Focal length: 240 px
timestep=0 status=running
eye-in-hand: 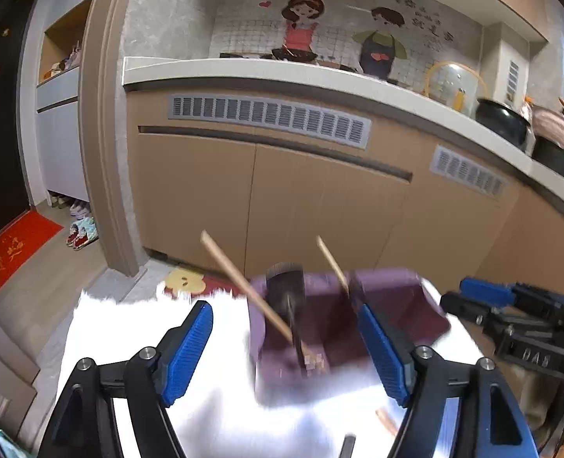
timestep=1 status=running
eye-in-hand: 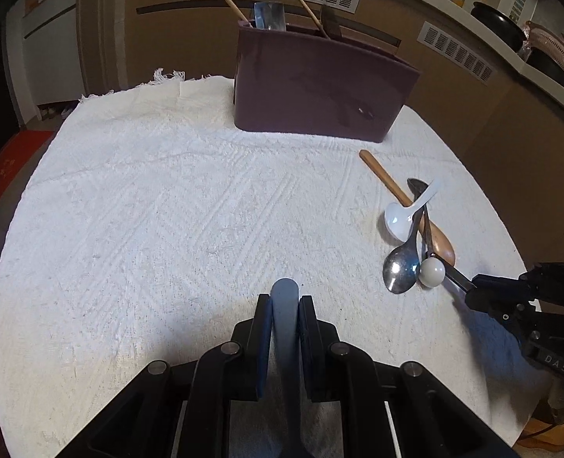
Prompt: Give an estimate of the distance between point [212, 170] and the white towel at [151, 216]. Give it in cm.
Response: 6.2 centimeters

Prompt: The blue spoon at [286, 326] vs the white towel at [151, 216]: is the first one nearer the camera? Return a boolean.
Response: True

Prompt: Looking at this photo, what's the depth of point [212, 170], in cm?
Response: 18.3 centimeters

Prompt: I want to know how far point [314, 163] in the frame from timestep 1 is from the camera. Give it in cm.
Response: 21.1 centimeters

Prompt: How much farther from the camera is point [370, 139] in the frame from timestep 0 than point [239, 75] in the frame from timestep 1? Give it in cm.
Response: 39.0 centimeters

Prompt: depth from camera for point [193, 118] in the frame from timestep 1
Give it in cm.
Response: 22.2 centimeters

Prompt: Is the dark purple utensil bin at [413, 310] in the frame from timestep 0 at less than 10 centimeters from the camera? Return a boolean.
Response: False

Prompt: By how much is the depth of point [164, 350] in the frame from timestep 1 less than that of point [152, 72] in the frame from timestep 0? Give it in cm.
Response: 44.1 centimeters

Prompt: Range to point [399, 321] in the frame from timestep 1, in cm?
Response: 13.8 centimeters

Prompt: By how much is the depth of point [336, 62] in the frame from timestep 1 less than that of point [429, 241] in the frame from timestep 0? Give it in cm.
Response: 49.9 centimeters

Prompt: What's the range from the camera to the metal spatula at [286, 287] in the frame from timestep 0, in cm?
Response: 18.9 centimeters

